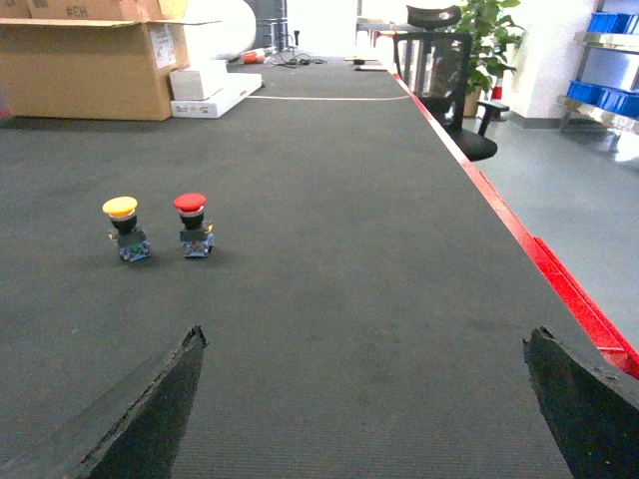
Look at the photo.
Q1. so is the red strip @ (611, 343) left of the tool tip or what
Return a boolean.
A1. false

Q2. Would a 5 in advance of the TCP along its approach vector fall short of the red strip @ (611, 343)? Return a boolean.
A2. true

Q3. In the gripper's own coordinates, how far up or down is the red strip @ (611, 343) from its approach axis in inches?
A3. down by 8.5 in

